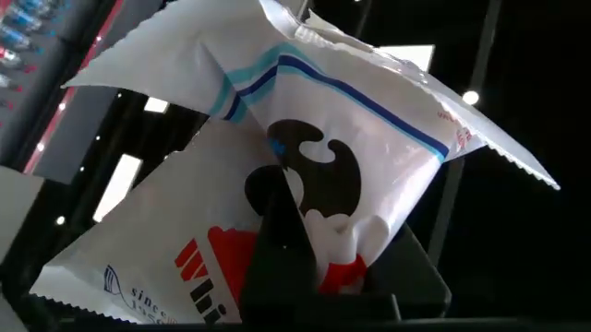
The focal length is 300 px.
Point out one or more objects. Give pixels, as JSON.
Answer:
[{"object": "white snack packet", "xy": [305, 184]}]

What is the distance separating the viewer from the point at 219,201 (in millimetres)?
111

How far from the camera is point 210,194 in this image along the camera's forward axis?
0.365 feet

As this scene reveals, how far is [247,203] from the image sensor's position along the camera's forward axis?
110 mm
